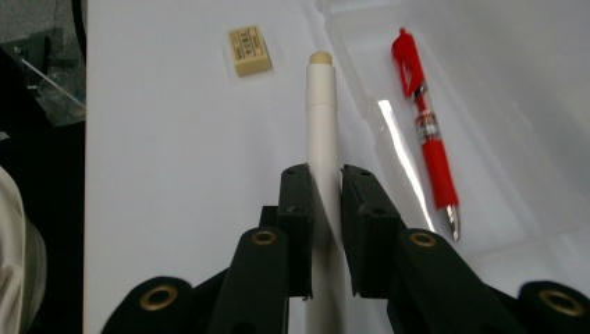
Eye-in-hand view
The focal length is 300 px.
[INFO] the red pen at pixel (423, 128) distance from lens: 17.1 centimetres
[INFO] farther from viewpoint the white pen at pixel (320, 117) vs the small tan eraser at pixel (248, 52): The small tan eraser
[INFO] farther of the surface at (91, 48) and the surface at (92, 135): The surface at (91, 48)
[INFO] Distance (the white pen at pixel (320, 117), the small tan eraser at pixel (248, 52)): 12.5 centimetres
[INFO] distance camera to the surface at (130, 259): 15.2 centimetres
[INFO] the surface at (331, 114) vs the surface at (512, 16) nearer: The surface at (331, 114)
